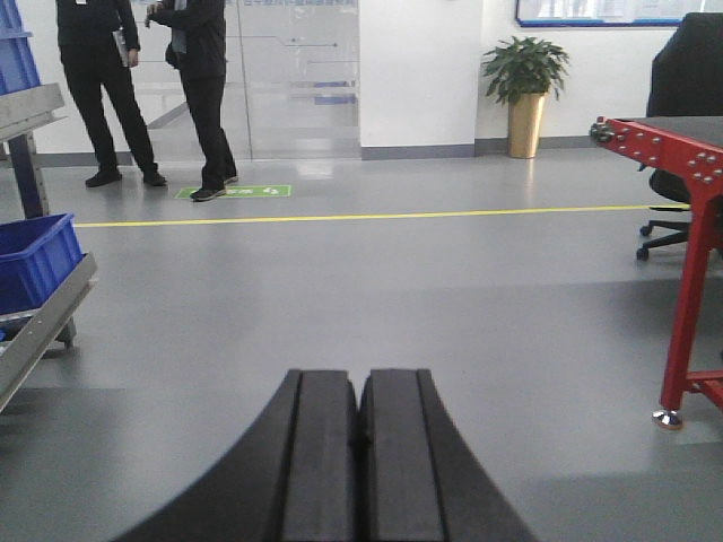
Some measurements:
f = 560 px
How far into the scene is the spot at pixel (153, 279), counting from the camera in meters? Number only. 2.46
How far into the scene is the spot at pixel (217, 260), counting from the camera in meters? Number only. 2.64
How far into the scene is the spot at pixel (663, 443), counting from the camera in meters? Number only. 1.48
